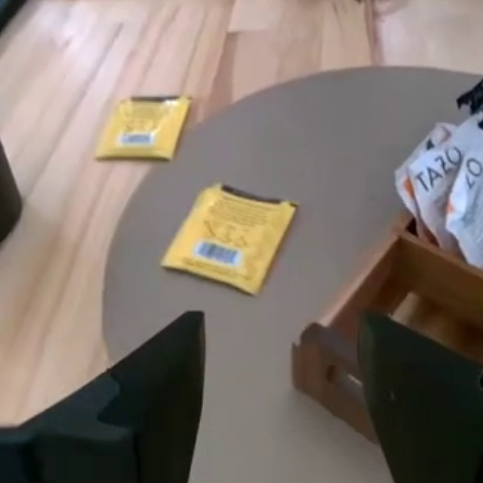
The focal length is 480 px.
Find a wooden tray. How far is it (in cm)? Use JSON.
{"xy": [471, 312], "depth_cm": 24.4}
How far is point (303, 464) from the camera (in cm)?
22.9
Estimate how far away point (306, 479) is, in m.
0.226
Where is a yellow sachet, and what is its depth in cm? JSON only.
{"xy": [224, 248], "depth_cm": 30.4}
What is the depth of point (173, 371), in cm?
7.5
